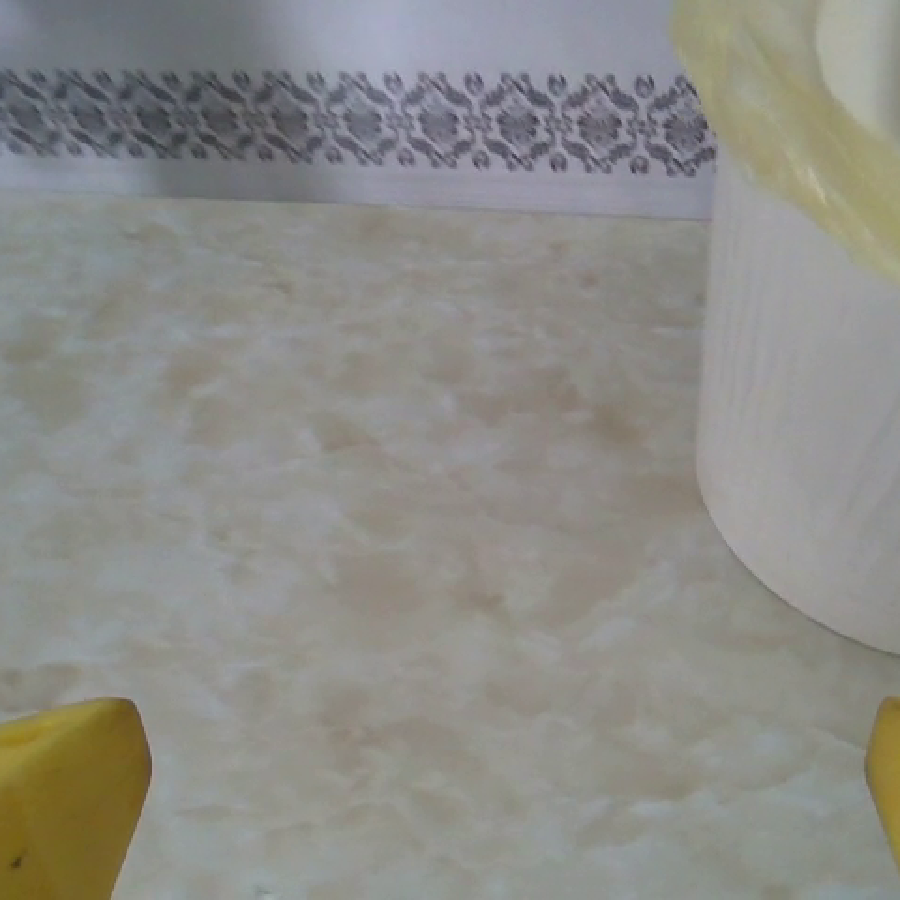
What's the approach distance from the fingertips to the yellow liner at column 786, row 132 (inches)? Answer in a sentence.
Only counting the approach direction, the yellow liner at column 786, row 132 is forward of the fingertip plane by 4.6in.
What's the planar correction from the current tool axis to the yellow liner at column 786, row 132 (inches)? Answer in a sentence.
Lining up the fingers on the yellow liner at column 786, row 132 means moving them 2.6in to the right and 2.6in up.
